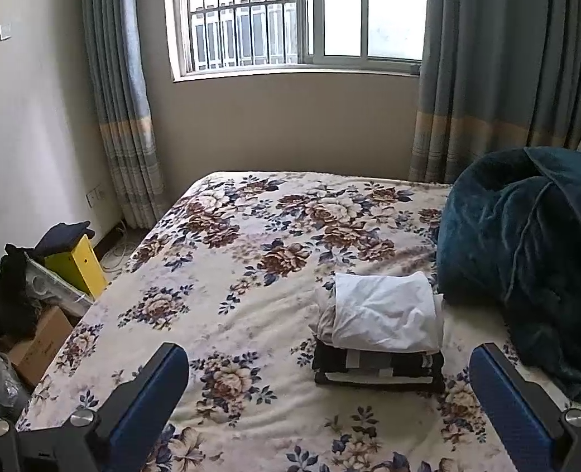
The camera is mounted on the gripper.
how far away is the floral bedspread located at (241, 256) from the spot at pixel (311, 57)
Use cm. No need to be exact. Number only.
118

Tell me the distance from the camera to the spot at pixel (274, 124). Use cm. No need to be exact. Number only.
176

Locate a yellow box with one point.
(76, 265)

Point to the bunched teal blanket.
(547, 256)

